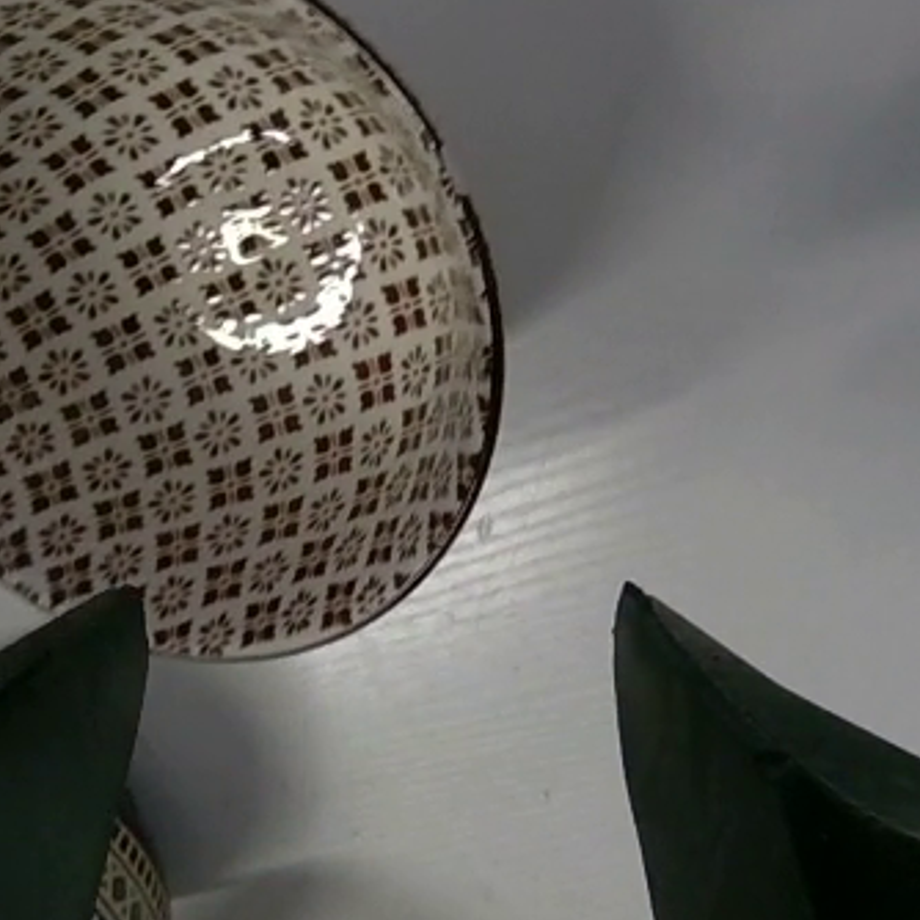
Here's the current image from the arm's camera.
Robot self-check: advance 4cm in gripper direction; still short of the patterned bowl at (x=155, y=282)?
yes
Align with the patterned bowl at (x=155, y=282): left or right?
left
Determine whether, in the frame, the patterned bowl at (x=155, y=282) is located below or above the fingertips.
above
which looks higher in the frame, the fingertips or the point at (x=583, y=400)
the point at (x=583, y=400)
